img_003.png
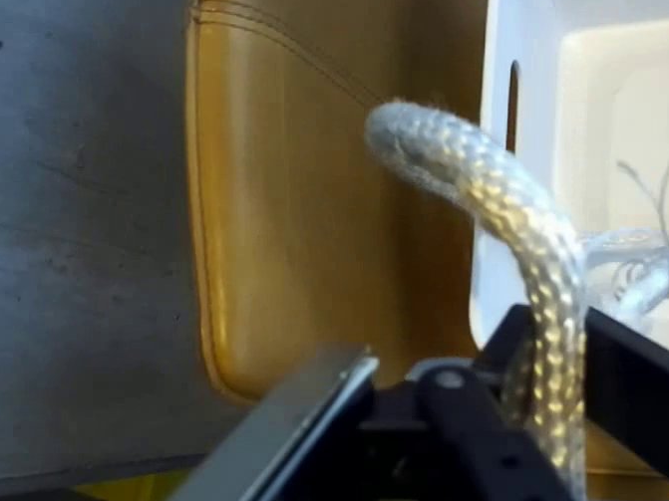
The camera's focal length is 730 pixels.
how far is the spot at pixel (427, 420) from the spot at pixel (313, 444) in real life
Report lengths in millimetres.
20 mm

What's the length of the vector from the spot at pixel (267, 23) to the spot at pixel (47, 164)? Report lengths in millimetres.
218 mm

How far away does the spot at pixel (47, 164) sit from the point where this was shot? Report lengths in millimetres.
496 mm

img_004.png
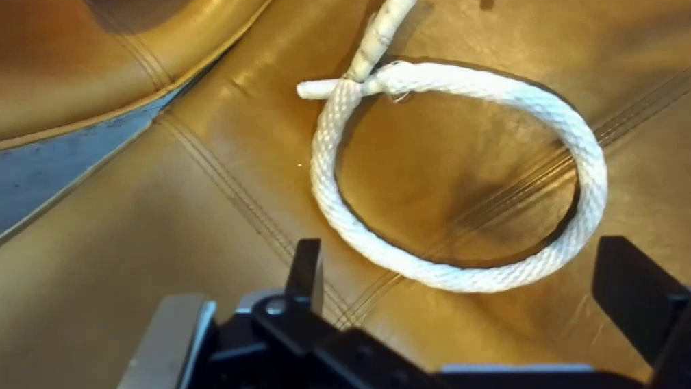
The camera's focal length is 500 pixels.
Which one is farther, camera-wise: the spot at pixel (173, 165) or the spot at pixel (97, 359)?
the spot at pixel (173, 165)

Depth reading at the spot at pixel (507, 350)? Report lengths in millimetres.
390 mm

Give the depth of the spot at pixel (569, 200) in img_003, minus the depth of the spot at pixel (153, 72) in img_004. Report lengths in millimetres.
170 mm

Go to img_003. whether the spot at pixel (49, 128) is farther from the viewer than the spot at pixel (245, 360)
yes

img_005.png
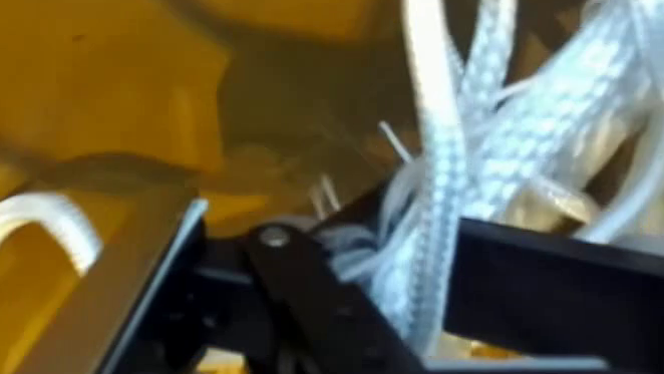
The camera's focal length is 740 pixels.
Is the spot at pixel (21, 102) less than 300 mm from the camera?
yes

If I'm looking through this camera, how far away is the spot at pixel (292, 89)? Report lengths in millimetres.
177 mm

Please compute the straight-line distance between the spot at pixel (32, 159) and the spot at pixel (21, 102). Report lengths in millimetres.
16 mm

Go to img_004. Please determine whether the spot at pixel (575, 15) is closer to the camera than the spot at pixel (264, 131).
yes

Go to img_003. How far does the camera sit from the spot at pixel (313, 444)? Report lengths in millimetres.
110 mm

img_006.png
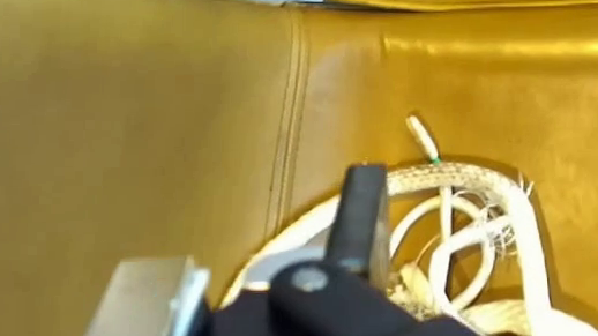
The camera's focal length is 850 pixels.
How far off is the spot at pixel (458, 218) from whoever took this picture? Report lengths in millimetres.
509 mm

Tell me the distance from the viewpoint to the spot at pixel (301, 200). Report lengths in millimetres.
522 mm

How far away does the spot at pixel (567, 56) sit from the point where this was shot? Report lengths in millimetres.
488 mm

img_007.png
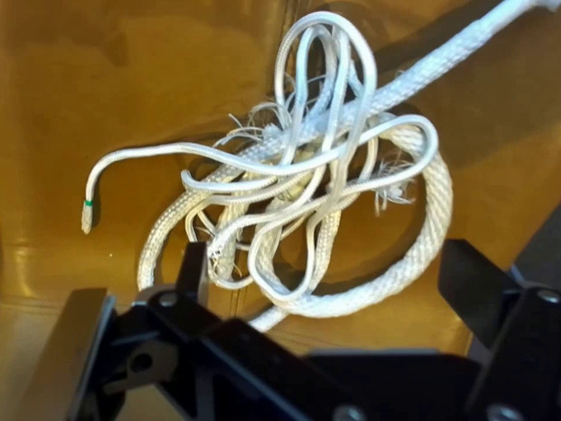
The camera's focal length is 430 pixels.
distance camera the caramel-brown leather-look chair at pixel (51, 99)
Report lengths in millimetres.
288 mm

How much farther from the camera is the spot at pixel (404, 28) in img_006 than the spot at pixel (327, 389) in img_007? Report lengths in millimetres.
443 mm

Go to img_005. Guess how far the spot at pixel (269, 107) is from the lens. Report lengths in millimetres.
179 mm

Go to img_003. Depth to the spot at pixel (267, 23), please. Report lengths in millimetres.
347 mm

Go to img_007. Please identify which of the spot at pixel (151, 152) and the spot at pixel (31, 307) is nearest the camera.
the spot at pixel (151, 152)

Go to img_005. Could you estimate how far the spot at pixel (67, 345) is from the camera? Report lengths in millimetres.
98 mm

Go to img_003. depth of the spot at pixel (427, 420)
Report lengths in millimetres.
117 mm

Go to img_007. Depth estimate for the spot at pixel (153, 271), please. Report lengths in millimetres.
359 mm

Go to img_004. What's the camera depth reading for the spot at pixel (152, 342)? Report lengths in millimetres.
106 mm

